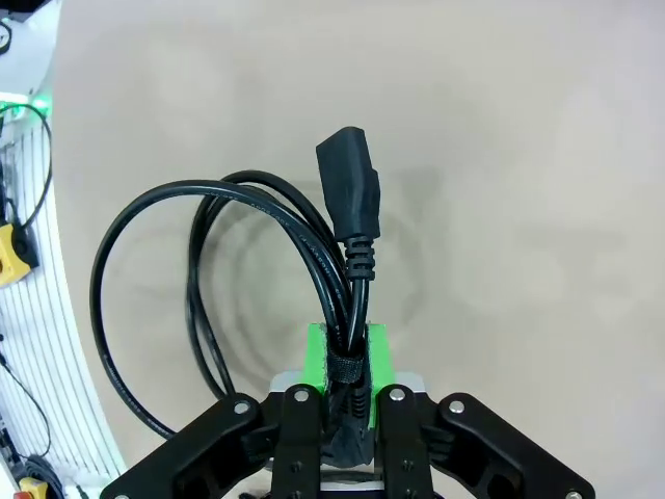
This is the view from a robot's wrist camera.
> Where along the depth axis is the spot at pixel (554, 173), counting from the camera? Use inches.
8.5 inches
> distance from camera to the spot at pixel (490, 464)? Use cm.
8.5 centimetres
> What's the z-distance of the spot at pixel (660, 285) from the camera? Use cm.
20.8 centimetres
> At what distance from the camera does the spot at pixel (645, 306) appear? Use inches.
8.3 inches
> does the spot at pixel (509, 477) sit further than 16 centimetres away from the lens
No
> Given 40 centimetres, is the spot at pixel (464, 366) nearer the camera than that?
Yes
